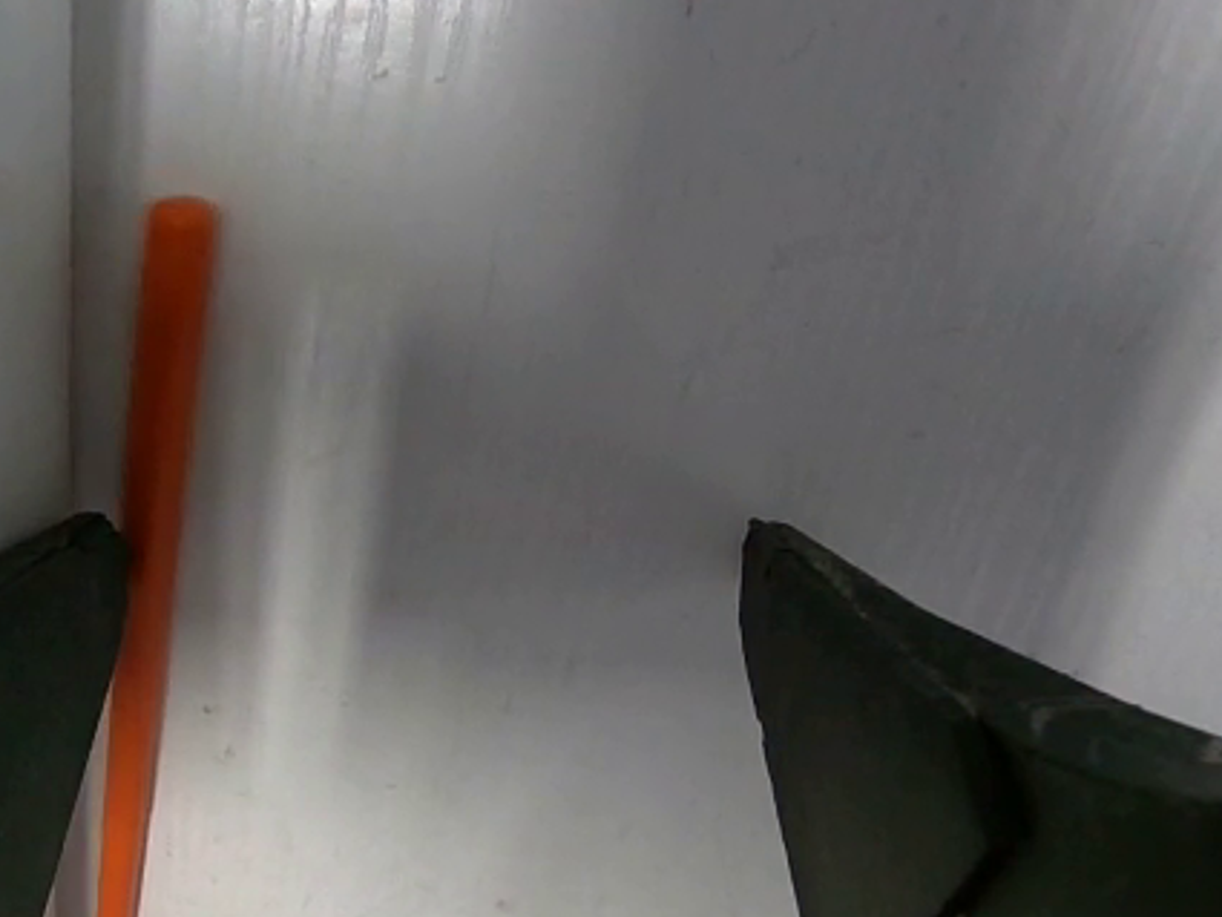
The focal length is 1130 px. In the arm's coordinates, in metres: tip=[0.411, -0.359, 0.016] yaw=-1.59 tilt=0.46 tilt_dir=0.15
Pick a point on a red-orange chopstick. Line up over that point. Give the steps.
Red-orange chopstick: at (179, 231)
Going straight down, the gripper lands at: (427, 537)
Gap right in the picture ≈ -0.028 m
Gap up in the picture ≈ 0.042 m
Picture right, in the arm's axes = (cos(yaw), sin(yaw)) = (cos(-1.59), sin(-1.59)) = (-0.019, -1.000)
Picture up, in the arm's axes = (-sin(yaw), cos(yaw)) = (1.000, -0.019)
Move = gap right · picture right + gap up · picture up = -0.028 · (-0.019, -1.000) + 0.042 · (1.000, -0.019) = (0.043, 0.027) m
Goal = tip + move = (0.411, -0.359) + (0.043, 0.027) = (0.454, -0.332) m
Distance to move = √(0.043² + 0.027²) = 0.051 m
Lined up to begin with (within 0.02 m)? 0.051 ≥ 0.02, so no
